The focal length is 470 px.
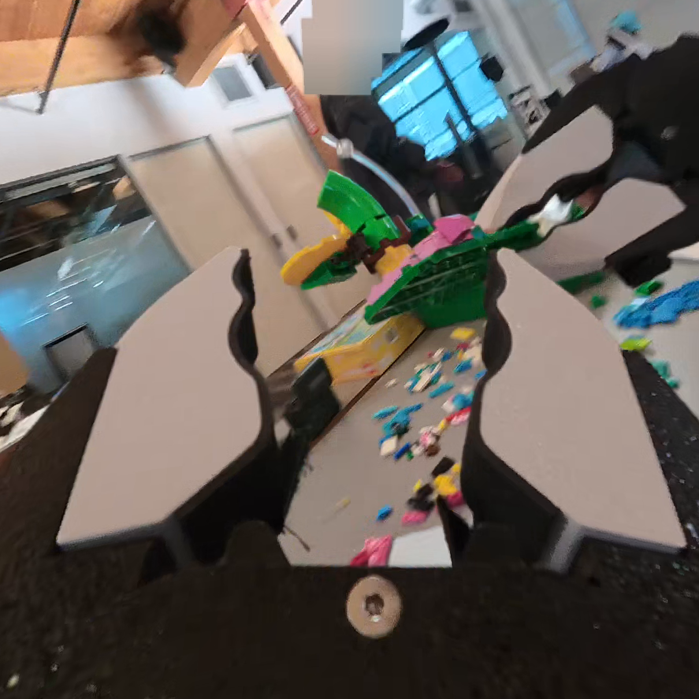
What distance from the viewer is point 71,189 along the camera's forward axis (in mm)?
3810

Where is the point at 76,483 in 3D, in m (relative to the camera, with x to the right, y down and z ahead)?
(-0.038, 0.017, 0.071)

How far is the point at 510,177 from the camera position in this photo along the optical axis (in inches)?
8.43

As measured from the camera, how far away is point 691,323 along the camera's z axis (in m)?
0.416

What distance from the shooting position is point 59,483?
2.78 inches

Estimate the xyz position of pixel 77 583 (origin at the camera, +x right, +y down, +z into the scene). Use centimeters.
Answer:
(-3.1, 2.6, 6.1)

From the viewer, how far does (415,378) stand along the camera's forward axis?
655 mm

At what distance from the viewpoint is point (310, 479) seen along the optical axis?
56.9cm

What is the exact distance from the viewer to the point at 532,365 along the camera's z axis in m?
0.086

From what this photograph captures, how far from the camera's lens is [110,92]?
3.964 m

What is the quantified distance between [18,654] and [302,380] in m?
0.586

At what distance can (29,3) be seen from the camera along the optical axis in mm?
3160

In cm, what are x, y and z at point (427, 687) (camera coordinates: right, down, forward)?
(0.8, 3.1, 4.9)
